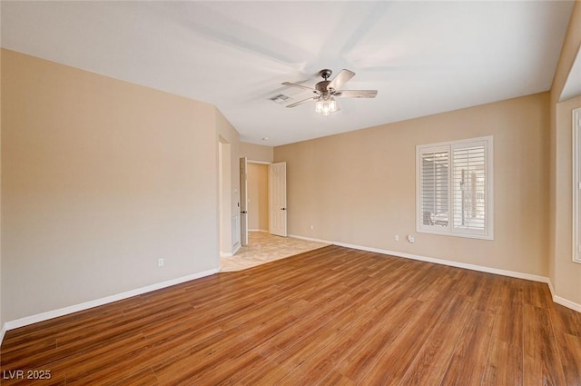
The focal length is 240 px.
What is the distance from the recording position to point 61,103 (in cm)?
270

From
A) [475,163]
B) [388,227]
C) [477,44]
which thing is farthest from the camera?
[388,227]

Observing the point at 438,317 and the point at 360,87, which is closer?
the point at 438,317

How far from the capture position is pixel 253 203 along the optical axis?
8500 millimetres

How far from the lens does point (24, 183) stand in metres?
2.48

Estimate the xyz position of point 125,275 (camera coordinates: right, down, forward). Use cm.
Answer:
(-219, 110, 314)

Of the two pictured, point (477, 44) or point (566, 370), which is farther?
point (477, 44)

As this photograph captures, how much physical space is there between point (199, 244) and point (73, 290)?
156cm

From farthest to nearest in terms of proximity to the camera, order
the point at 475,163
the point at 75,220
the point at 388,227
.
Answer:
the point at 388,227 > the point at 475,163 > the point at 75,220

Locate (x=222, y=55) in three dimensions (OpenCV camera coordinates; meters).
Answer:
(-0.73, -1.48, 2.55)

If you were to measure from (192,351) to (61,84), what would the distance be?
3.22 meters

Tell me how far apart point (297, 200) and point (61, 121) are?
5375mm

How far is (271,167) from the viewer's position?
757 cm

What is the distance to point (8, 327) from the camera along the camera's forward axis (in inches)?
94.0

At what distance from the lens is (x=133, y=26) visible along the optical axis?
2105 mm

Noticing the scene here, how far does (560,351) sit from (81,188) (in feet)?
16.6

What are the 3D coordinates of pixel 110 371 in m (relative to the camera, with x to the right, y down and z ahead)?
(-1.42, 1.40, 1.86)

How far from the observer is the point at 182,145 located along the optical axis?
12.1ft

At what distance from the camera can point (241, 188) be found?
609 centimetres

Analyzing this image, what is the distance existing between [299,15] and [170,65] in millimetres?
1669

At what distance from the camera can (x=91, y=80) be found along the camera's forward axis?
288 centimetres

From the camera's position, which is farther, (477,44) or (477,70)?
(477,70)

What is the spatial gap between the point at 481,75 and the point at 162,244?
16.0ft
